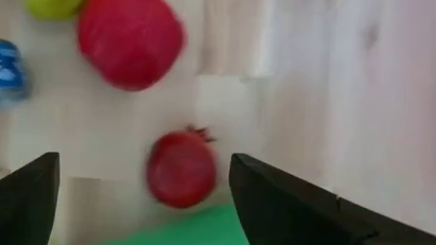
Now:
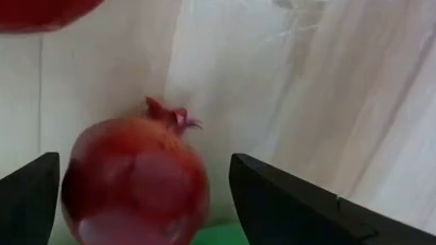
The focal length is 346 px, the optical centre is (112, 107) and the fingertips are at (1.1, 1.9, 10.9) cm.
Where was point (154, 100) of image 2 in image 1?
[190, 125]
